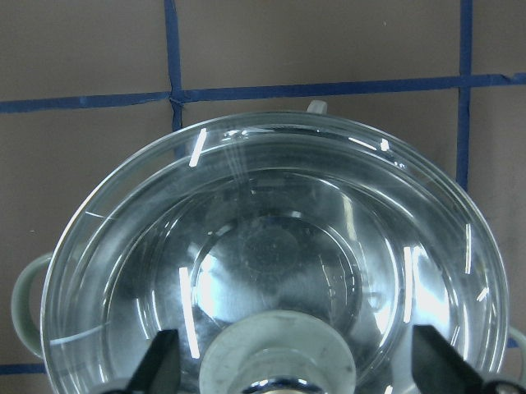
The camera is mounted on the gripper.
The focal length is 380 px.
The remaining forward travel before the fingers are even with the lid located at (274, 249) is 0.127 meters.
